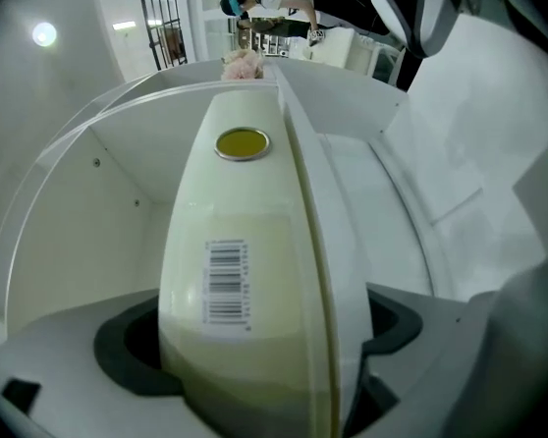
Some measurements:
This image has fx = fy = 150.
- distance the spot at pixel [361, 167] to the spot at pixel [390, 209] (m): 0.171
- depth at the spot at pixel [167, 179] (m): 0.251
- nearer the camera, the spot at pixel [390, 209] or the spot at pixel [331, 140]: spot at pixel [390, 209]
